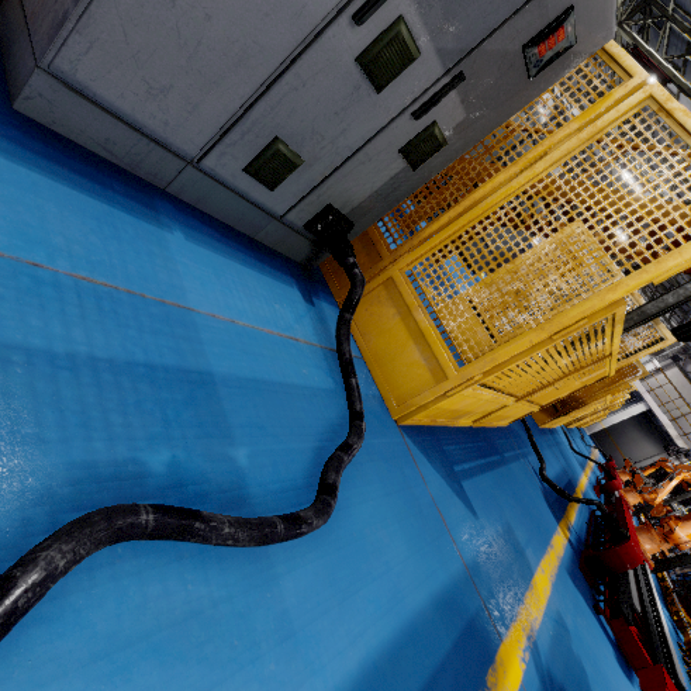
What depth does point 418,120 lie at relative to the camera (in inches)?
99.5

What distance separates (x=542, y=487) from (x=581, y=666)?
302 centimetres

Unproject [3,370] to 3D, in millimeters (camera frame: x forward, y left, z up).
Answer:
(1055, 860, -64)

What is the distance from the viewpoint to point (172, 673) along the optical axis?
1.01m

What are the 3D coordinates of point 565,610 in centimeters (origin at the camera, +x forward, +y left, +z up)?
(405, -189, -232)

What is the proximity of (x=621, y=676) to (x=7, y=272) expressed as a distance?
5.81 m

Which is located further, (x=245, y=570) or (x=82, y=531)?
(x=245, y=570)

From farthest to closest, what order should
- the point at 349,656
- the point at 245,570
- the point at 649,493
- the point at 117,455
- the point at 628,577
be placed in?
the point at 649,493 → the point at 628,577 → the point at 349,656 → the point at 245,570 → the point at 117,455

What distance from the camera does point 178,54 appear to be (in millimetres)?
1686

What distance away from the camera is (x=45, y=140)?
1666 mm

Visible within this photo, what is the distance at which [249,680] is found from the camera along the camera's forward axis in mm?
1167

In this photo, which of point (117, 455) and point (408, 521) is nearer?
point (117, 455)

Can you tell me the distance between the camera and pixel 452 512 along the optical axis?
3.08 m

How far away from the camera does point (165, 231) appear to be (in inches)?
79.4

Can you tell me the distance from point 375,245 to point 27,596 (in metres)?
2.98

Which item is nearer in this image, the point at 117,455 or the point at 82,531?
the point at 82,531

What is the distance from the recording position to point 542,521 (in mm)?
5250

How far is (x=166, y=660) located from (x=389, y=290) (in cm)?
266

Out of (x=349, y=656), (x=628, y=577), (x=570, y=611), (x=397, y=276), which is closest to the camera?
(x=349, y=656)

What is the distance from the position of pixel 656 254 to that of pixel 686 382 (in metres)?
37.3

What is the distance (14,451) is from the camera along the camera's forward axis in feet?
3.21

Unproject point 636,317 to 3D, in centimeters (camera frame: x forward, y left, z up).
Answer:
(583, -350, 33)

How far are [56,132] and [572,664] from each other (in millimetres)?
4592
